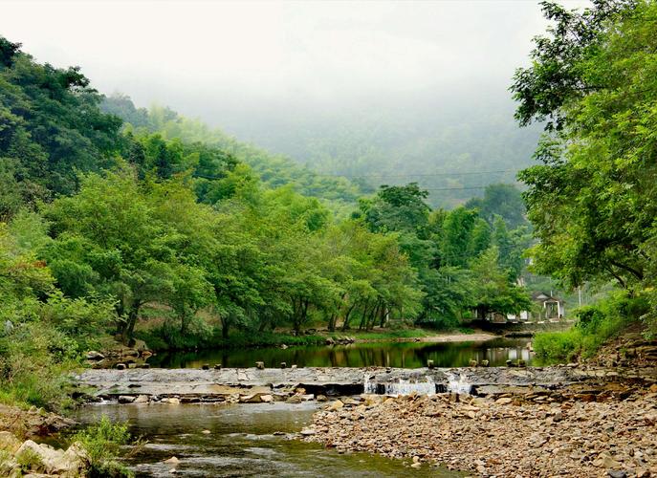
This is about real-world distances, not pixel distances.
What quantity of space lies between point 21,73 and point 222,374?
1905 inches

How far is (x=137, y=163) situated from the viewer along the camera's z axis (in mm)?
68312

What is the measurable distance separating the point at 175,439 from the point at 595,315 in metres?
22.2

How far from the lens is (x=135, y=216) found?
4119 cm

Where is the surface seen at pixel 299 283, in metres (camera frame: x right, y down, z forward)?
(-2.31, 3.58, 51.09)

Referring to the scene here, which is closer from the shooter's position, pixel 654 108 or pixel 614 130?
pixel 654 108

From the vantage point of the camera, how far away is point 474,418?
55.8 feet

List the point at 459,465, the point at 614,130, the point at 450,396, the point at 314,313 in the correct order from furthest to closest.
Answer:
the point at 314,313 > the point at 450,396 > the point at 614,130 > the point at 459,465

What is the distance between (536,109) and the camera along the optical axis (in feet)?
90.0

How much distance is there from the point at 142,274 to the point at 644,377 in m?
28.3

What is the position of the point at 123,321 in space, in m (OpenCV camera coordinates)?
(-12.55, 5.07, 38.88)

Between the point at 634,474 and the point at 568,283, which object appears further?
the point at 568,283

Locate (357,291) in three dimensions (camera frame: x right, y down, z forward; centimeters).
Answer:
(263, 478, 5816)

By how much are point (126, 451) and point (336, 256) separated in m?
45.8

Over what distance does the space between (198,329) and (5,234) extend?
2136 cm

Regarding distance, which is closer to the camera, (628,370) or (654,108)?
(654,108)

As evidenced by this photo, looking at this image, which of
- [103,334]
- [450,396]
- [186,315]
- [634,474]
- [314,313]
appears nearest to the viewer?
[634,474]

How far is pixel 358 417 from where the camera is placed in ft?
59.7

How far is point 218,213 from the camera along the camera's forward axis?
177 feet

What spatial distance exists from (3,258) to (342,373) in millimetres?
13624

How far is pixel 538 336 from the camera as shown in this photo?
36000 millimetres

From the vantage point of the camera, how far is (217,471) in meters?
13.4

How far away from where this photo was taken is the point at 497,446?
45.8 ft
